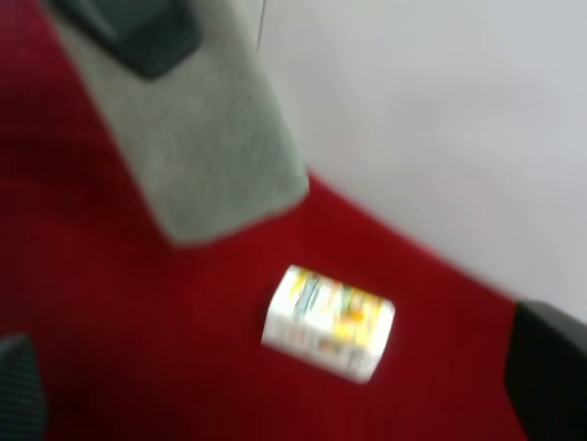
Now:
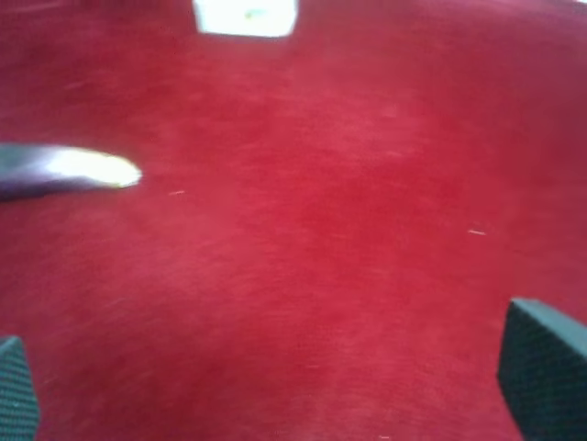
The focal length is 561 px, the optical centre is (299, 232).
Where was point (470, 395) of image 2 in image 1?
out of view
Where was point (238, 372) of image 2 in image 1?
out of view
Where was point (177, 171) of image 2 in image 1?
out of view
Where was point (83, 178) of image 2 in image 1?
out of view
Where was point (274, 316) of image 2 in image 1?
out of view
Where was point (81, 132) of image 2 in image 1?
out of view
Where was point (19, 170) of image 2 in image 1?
out of view
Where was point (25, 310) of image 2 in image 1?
out of view
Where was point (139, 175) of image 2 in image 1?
out of view
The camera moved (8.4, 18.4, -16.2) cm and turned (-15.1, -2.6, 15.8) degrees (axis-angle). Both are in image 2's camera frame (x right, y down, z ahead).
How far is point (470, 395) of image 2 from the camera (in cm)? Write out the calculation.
Match in image 1: out of view, so can't triangulate
Depth: about 36.2 cm
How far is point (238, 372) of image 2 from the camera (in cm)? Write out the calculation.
Match in image 1: out of view, so can't triangulate
Depth: about 37.1 cm
